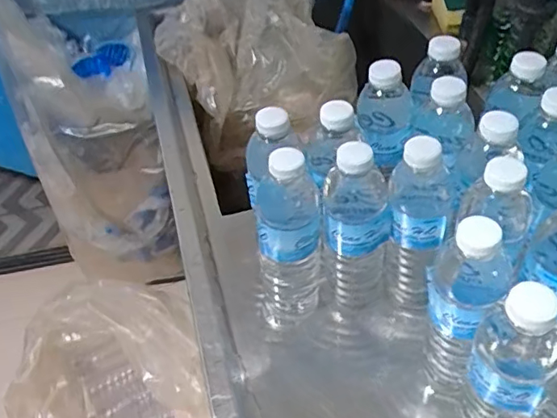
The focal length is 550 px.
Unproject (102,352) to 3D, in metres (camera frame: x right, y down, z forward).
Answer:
(-0.351, 0.285, 1.100)

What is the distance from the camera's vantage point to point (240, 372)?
0.562 metres

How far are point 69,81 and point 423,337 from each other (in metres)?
0.982

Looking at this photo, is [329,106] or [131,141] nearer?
[329,106]

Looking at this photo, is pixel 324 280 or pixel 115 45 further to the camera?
pixel 115 45

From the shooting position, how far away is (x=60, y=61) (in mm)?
1342

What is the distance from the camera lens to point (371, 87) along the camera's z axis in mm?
565

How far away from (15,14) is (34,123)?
9.97 inches

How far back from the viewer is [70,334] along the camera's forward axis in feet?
3.277

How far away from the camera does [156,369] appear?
2.921 ft

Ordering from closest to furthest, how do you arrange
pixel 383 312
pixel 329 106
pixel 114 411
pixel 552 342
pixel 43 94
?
pixel 552 342 → pixel 329 106 → pixel 383 312 → pixel 114 411 → pixel 43 94

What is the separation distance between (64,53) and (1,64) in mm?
186

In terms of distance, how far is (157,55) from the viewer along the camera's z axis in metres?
1.040

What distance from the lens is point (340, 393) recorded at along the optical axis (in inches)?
21.55

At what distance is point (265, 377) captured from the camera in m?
0.562

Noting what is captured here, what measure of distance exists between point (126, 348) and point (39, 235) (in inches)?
51.15

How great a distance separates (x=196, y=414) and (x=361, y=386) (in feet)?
1.283

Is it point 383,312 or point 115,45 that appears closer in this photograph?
point 383,312

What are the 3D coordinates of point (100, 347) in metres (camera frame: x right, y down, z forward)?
(-0.356, 0.277, 1.104)

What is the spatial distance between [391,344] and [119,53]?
3.642 ft

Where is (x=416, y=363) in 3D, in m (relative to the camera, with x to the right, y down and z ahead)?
(0.139, 0.156, 0.558)

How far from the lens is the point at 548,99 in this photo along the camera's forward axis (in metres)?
0.505

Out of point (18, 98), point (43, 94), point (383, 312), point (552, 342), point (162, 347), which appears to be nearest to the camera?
point (552, 342)
